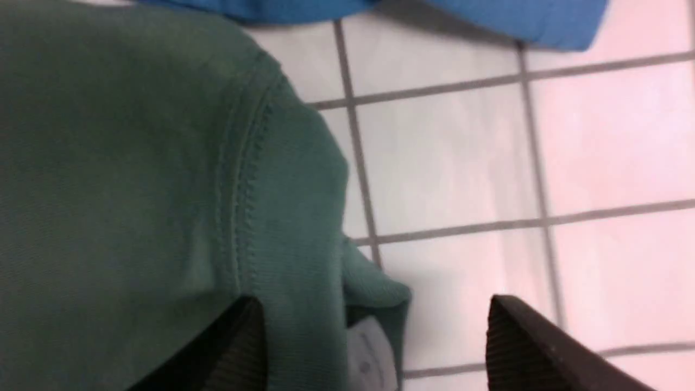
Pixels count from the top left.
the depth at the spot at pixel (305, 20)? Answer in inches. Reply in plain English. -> Depth: 5.2 inches.
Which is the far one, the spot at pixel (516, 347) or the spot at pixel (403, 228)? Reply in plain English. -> The spot at pixel (403, 228), by depth.
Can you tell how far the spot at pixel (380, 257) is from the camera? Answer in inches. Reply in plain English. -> Roughly 5.6 inches.
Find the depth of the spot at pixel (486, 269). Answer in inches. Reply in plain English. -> Approximately 5.6 inches.
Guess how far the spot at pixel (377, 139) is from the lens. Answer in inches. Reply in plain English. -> It's 5.4 inches away.
